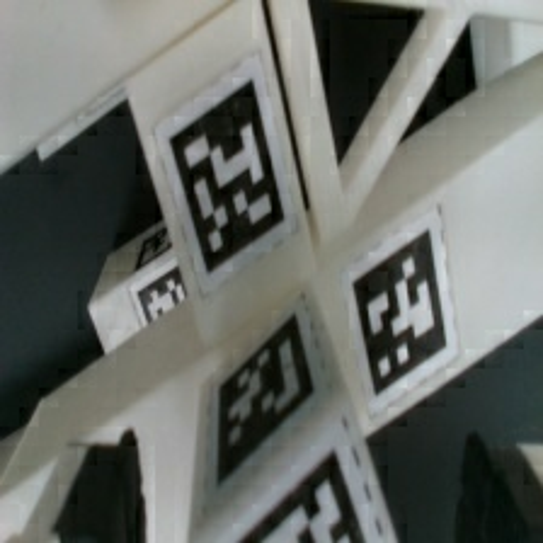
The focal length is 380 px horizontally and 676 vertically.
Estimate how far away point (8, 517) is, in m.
0.099
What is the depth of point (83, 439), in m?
0.098
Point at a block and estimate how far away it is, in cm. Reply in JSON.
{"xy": [141, 282], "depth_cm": 16.4}
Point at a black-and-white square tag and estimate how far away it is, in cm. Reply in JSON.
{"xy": [224, 158], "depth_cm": 8.8}
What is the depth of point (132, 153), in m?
0.182
